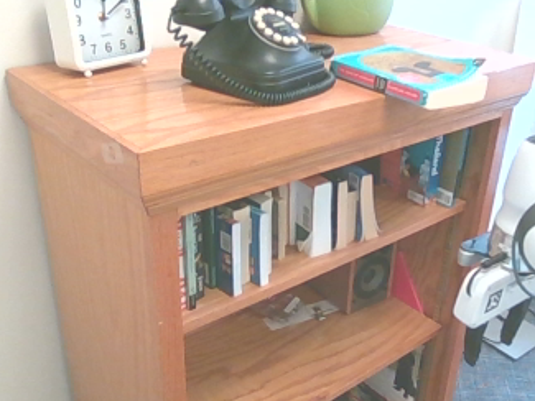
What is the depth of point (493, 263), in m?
0.856
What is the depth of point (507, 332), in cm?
100.0
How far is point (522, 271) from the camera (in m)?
0.864
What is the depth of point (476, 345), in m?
0.931
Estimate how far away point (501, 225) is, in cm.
86.1
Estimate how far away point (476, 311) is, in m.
0.860
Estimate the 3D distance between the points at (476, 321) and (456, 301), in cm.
3.6
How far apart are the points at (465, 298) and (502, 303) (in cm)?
7.0
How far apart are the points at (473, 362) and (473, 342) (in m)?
0.038
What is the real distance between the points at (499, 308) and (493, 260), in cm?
8.4
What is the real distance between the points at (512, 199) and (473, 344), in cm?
23.0
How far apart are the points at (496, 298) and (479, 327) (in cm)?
5.5
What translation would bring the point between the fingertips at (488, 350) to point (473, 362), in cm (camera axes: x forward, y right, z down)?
-3.5, -3.2, 1.0
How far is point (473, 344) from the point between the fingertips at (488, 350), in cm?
6.7
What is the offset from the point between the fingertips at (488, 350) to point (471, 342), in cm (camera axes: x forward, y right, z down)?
-5.1, -3.9, -2.2
